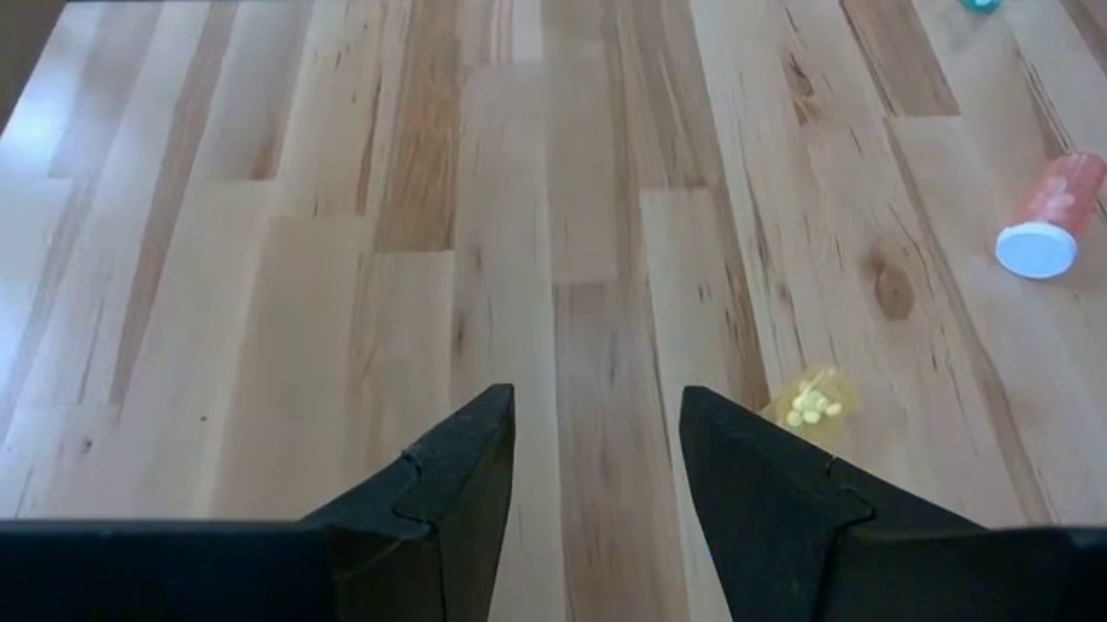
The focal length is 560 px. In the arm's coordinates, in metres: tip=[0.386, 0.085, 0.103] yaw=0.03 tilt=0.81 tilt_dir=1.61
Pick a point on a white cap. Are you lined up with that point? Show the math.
White cap: pixel (1035, 244)
Spot straight below the gripper: (591, 500)
Offset right in the image ≈ 0.196 m
Offset up in the image ≈ 0.101 m
Image right, in the arm's axes = (cos(yaw), sin(yaw)) = (cos(0.03), sin(0.03)) = (1.000, 0.030)
Image up, in the arm's axes = (-sin(yaw), cos(yaw)) = (-0.030, 1.000)
Move = offset right × image right + offset up × image up = 0.196 × (1.000, 0.030) + 0.101 × (-0.030, 1.000) = (0.193, 0.107) m
Target = tip + move = (0.386, 0.085) + (0.193, 0.107) = (0.579, 0.192) m
Distance to move = √(0.193² + 0.107²) = 0.221 m
Lined up (within 0.02 m)? 0.221 ≥ 0.02, so no
